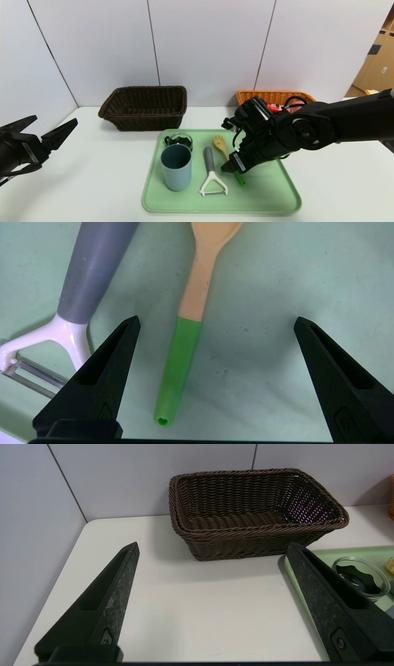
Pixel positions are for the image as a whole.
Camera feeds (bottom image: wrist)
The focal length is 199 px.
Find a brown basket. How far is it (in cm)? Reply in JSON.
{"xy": [255, 512], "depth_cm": 48.6}
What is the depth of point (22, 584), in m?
0.308
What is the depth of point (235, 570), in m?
0.377
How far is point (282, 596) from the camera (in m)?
0.337
